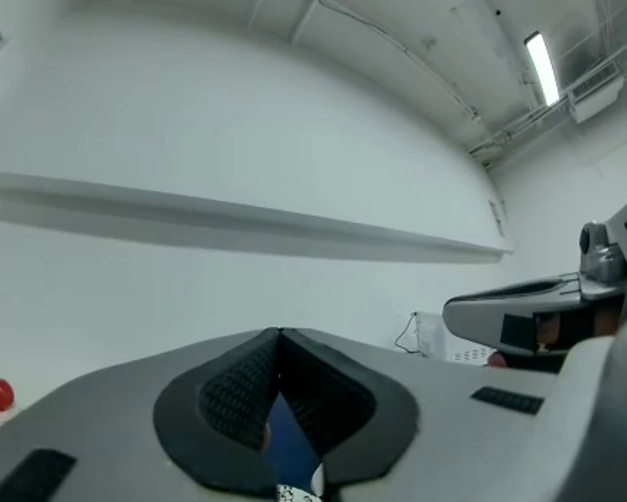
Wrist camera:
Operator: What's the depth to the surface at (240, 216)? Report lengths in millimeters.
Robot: approximately 862 millimeters
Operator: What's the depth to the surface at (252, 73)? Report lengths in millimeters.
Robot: approximately 962 millimeters
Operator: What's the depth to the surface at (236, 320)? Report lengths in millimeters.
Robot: approximately 809 millimeters
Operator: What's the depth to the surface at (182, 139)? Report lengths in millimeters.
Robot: approximately 676 millimeters
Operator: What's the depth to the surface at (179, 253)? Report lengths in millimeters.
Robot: approximately 733 millimeters
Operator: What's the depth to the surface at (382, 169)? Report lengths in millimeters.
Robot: approximately 1342 millimeters
